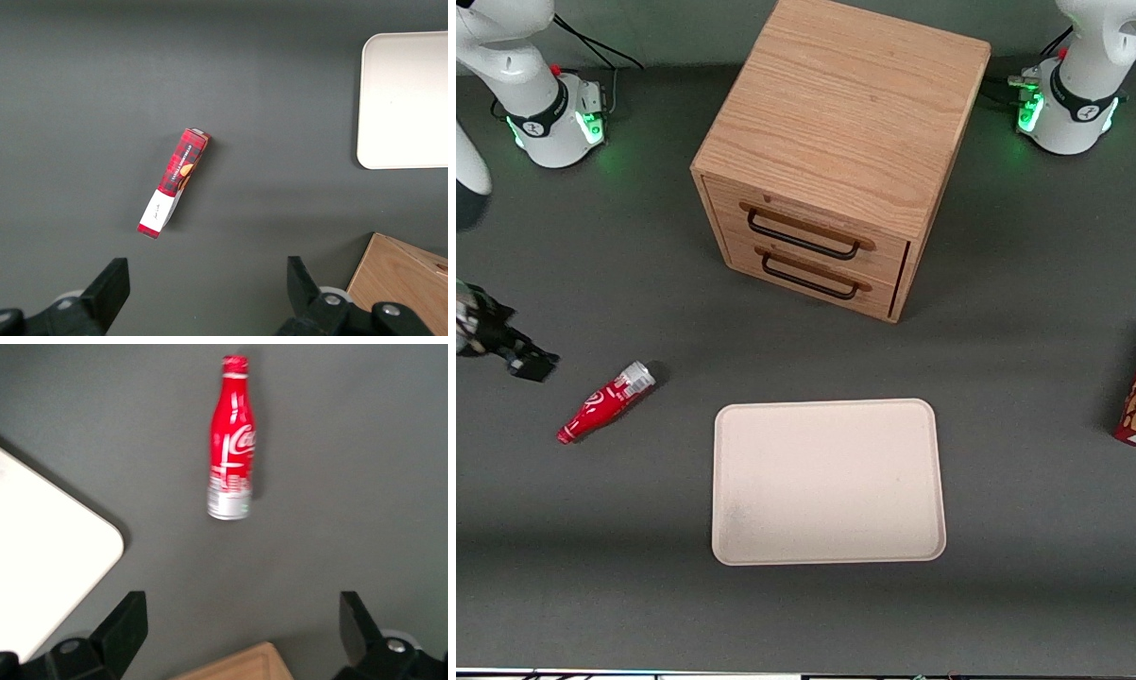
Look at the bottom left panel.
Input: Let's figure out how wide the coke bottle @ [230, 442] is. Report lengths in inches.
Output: 2.0
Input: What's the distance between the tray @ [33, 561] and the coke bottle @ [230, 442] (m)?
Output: 0.319
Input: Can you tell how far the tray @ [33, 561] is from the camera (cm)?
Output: 43.6
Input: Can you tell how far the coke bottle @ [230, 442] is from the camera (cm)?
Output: 35.7
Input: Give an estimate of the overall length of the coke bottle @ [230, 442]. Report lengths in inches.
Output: 7.2
